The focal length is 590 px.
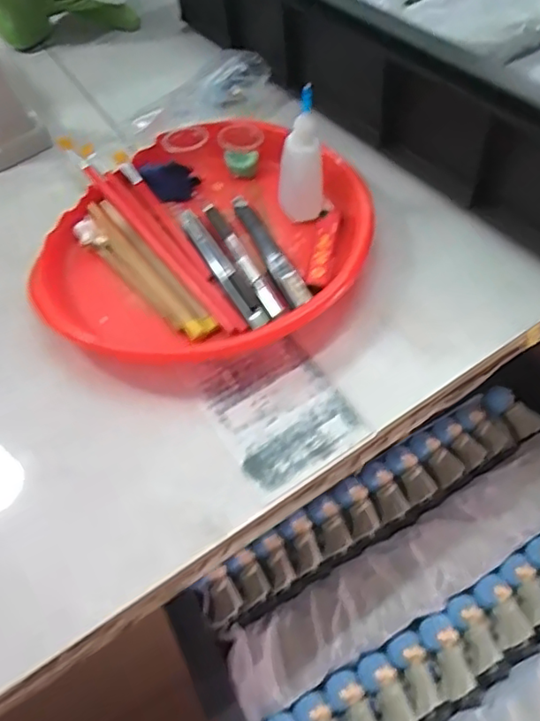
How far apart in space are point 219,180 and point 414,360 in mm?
235

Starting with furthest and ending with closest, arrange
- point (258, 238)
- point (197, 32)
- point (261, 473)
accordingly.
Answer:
point (197, 32)
point (258, 238)
point (261, 473)

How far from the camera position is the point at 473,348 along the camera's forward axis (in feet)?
1.275

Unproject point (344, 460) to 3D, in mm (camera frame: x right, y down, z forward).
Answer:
(46, 59, 358)

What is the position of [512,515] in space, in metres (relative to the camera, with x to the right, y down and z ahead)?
(0.205, 0.128, 0.499)

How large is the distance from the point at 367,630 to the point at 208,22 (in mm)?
650

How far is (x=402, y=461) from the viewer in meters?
0.540

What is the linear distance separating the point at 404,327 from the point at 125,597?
0.238 meters

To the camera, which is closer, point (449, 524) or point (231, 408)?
point (231, 408)

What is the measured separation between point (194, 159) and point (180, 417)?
0.232 meters

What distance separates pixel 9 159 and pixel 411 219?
0.374 meters

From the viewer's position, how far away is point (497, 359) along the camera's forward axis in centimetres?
39.1

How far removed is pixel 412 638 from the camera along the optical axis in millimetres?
467

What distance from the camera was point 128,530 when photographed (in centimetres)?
34.2

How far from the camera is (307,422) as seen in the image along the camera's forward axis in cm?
36.9

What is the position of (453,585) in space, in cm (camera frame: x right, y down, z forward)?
(14.6, 17.4, 47.2)

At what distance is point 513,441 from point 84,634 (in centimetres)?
41.4

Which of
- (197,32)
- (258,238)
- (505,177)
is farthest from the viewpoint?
(197,32)

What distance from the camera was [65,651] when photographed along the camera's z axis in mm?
316

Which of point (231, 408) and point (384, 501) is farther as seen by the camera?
point (384, 501)

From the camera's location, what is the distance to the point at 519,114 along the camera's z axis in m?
0.351

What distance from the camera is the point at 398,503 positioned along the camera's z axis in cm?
52.2

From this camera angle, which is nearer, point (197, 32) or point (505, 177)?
point (505, 177)
